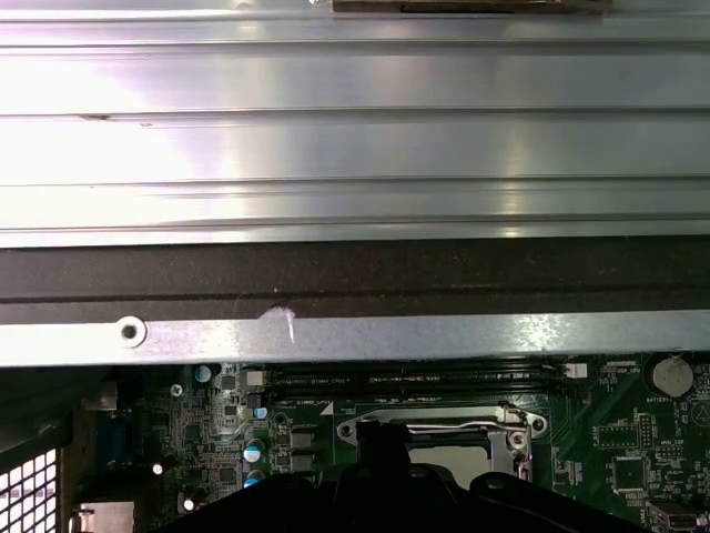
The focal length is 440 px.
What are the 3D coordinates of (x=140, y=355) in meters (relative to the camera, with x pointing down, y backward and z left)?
(0.013, -0.068, 0.033)

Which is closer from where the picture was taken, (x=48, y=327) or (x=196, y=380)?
(x=48, y=327)

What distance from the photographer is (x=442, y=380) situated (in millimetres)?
214

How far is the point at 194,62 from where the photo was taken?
24.5 cm

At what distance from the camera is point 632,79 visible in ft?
0.817

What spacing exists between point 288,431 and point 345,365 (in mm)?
42

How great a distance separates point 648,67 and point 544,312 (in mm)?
259

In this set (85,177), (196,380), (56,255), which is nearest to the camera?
(56,255)

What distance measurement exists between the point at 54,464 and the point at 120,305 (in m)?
0.152

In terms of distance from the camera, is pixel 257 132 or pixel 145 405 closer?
pixel 145 405

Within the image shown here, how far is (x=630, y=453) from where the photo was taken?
8.48 inches

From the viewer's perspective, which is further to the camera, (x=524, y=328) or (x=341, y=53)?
(x=341, y=53)

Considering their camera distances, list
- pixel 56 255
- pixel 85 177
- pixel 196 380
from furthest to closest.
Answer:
pixel 85 177 > pixel 196 380 > pixel 56 255

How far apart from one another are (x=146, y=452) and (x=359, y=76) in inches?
8.92

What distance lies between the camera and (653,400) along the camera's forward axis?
0.713 feet

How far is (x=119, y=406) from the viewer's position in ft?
0.627

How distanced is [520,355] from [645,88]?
25.7cm

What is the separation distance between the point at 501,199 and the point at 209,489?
21.9cm

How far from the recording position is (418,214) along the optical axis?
0.255 metres

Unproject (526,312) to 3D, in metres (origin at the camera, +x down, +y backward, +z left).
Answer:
(0.006, -0.069, -0.027)

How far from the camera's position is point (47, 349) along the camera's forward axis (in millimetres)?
67

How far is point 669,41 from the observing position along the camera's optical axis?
24.8 centimetres

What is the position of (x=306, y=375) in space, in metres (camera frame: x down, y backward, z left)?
(0.050, -0.212, 0.023)
